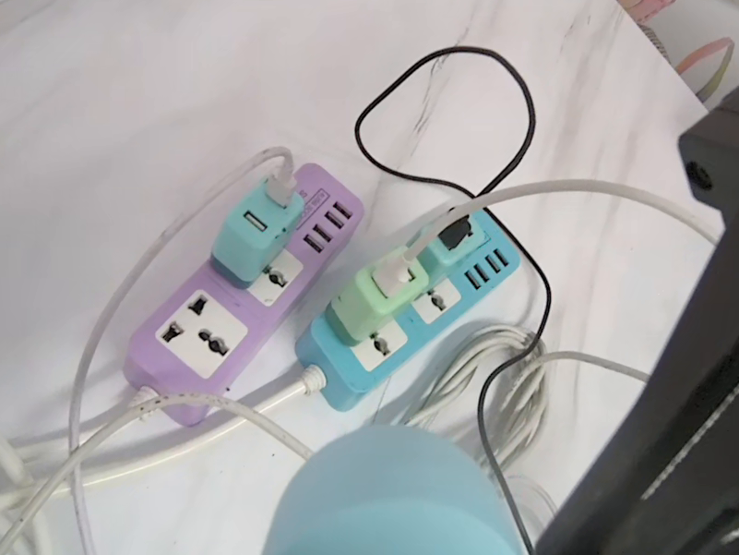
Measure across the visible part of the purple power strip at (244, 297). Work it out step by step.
Actual span ≈ 15.9 cm
Opposite edges: (153, 389), (350, 191)
Span in the image = √((350 − 153)² + (389 − 191)²) = 279 px
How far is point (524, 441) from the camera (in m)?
0.38
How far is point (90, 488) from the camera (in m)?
0.29
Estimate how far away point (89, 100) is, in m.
0.38
